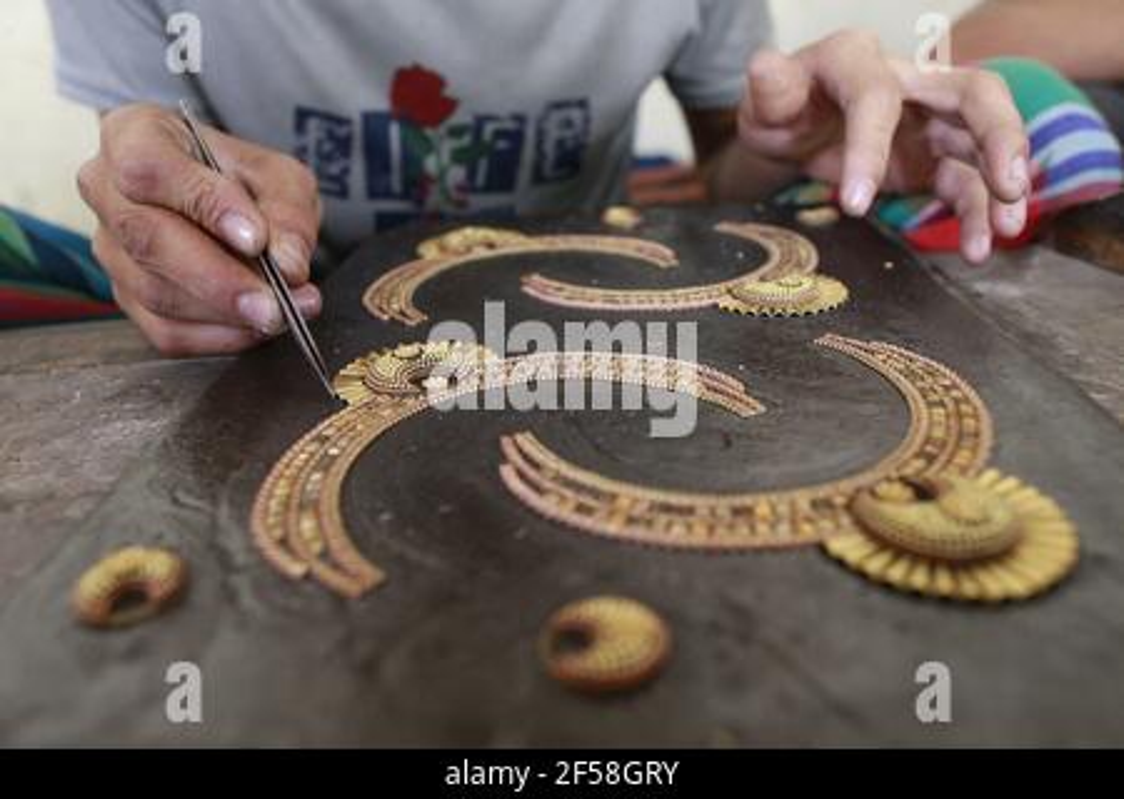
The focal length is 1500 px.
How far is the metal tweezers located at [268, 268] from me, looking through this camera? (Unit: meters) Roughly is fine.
0.41 m.
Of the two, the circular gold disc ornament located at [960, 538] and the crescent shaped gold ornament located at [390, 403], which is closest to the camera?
The circular gold disc ornament.
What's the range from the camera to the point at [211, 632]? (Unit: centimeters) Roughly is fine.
31 cm.
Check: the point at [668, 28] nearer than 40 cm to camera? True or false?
False.
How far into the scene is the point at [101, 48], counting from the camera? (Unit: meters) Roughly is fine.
0.52 m.
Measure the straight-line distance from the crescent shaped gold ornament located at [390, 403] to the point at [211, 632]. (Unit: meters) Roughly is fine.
0.09 m.
